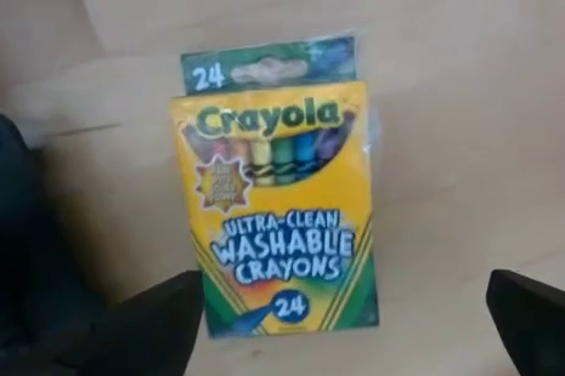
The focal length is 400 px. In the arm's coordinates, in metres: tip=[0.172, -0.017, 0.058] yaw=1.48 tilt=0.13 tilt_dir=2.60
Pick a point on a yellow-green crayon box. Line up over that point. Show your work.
Yellow-green crayon box: at (276, 199)
Spot straight below the gripper: (328, 250)
Offset right in the image: about -0.019 m
Offset up in the image: about 0.019 m
Image right, in the arm's axes = (cos(yaw), sin(yaw)) = (cos(1.48), sin(1.48)) = (0.091, 0.996)
Image up, in the arm's axes = (-sin(yaw), cos(yaw)) = (-0.996, 0.091)
Move = offset right * image right + offset up * image up = -0.019 * (0.091, 0.996) + 0.019 * (-0.996, 0.091) = (-0.021, -0.017) m
Target = tip + move = (0.172, -0.017) + (-0.021, -0.017) = (0.151, -0.034) m
Distance to move = sqrt((-0.021)^2 + (-0.017)^2) = 0.027 m
Lined up before the move (within 0.02 m)? 0.027 >= 0.02, so no
